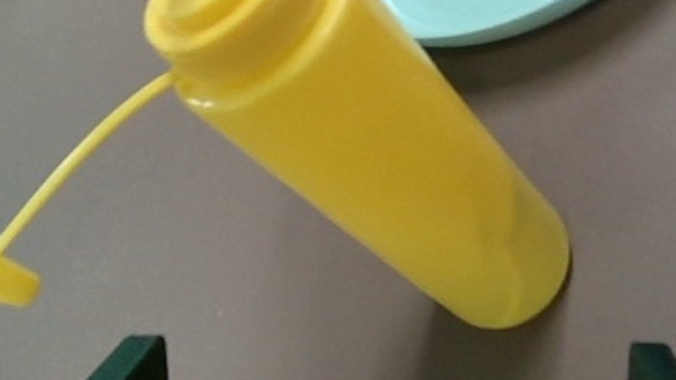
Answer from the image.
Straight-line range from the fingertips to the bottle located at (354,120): 5.1 cm.
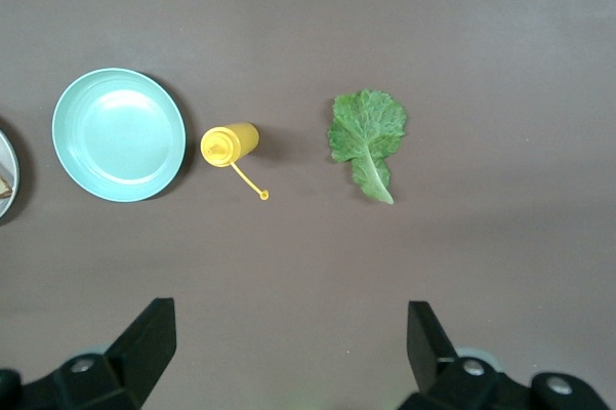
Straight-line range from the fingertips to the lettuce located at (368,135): 44.1 cm.
